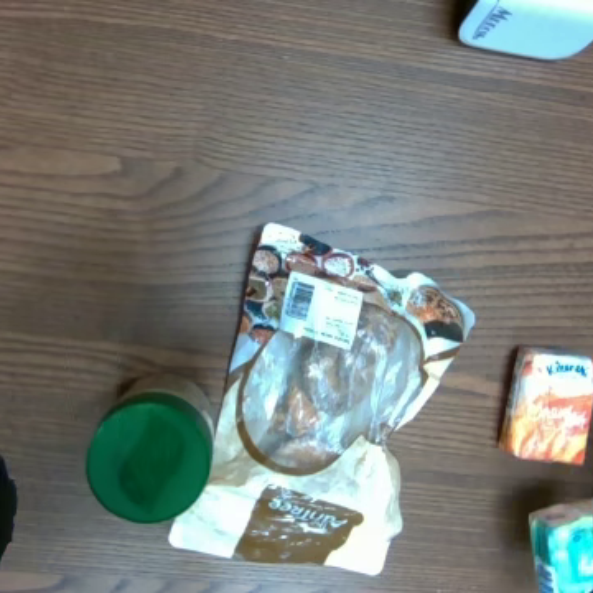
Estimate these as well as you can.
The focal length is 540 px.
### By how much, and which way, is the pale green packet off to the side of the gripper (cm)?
right by 18.4 cm

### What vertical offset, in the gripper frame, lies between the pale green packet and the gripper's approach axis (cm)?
down by 23.5 cm

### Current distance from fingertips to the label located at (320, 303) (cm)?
about 24.8 cm

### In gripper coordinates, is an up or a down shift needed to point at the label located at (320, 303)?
down

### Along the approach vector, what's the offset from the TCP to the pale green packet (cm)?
about 16.4 cm

